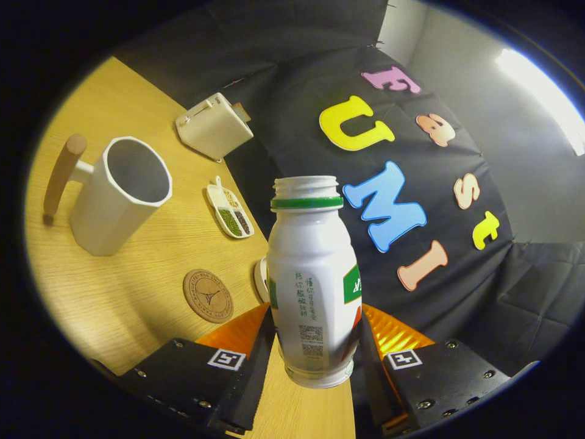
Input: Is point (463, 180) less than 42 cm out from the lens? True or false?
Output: false
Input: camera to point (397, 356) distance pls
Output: 5.4 cm
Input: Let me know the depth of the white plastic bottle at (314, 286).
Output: 8.5 cm
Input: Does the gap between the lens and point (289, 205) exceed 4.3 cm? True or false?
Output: true
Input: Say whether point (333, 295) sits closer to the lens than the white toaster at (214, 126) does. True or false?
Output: true
